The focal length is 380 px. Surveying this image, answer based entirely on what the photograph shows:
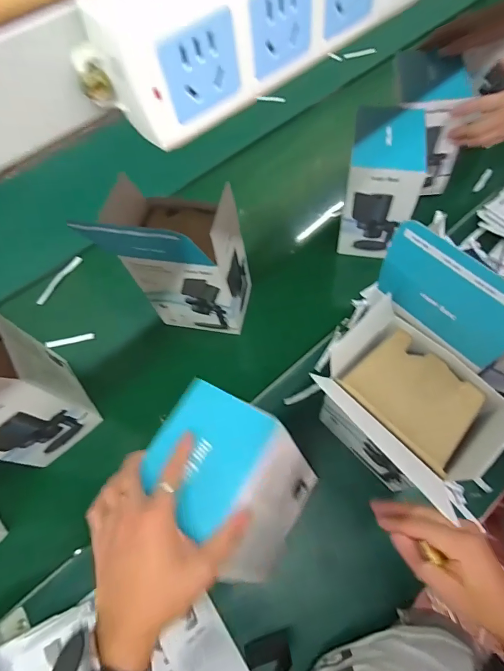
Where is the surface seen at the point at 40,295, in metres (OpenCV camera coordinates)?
(-0.438, -0.087, 0.808)

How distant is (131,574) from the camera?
32.6cm

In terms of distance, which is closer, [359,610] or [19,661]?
[19,661]

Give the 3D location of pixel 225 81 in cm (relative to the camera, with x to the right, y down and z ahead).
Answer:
(-1.1, -10.6, 15.1)

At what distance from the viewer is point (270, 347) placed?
2.770 ft

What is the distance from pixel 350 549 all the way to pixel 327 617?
9.1 cm

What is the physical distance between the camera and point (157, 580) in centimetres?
31.9

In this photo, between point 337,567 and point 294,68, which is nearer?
point 294,68

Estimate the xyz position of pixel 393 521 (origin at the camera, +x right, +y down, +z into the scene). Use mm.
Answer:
(152, 196, 426)

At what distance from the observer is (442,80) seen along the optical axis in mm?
625

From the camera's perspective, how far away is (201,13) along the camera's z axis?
0.126 metres

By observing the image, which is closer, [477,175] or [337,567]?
[337,567]

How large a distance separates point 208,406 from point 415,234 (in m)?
0.279

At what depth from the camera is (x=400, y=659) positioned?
417mm

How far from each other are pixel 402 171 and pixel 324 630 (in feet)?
2.221

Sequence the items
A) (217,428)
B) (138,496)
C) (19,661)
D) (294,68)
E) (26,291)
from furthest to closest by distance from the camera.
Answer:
(26,291) → (19,661) → (217,428) → (138,496) → (294,68)

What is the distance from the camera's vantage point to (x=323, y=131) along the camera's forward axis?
1.531 m

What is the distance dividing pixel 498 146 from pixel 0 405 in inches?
44.78

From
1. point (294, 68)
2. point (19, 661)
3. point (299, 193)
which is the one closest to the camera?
point (294, 68)

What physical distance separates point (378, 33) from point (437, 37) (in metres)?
0.553

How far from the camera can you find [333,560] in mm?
599

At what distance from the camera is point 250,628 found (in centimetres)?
56.5

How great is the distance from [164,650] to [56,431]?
330 millimetres
